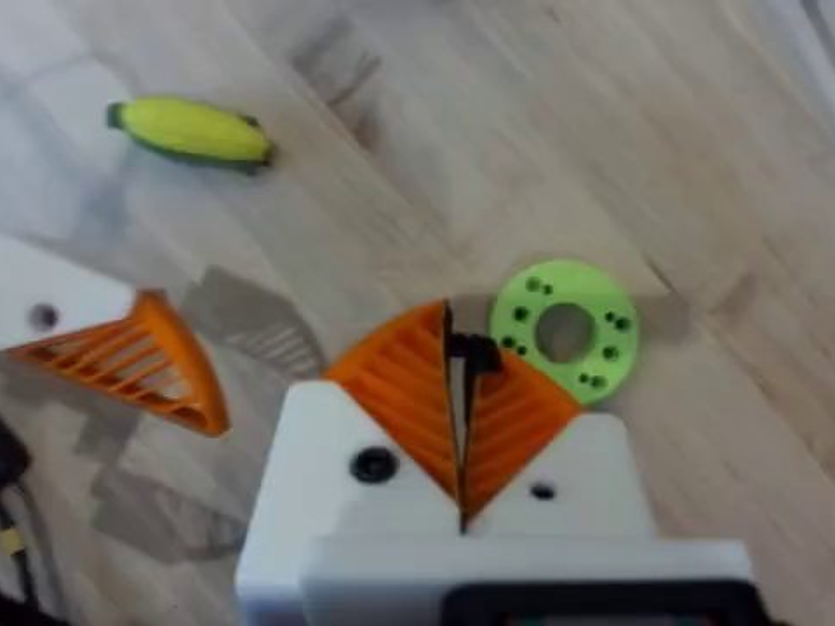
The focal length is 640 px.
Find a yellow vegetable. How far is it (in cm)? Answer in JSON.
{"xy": [190, 127], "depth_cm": 36.8}
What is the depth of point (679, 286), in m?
0.393
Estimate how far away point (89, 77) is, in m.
0.396
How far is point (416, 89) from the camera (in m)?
0.395
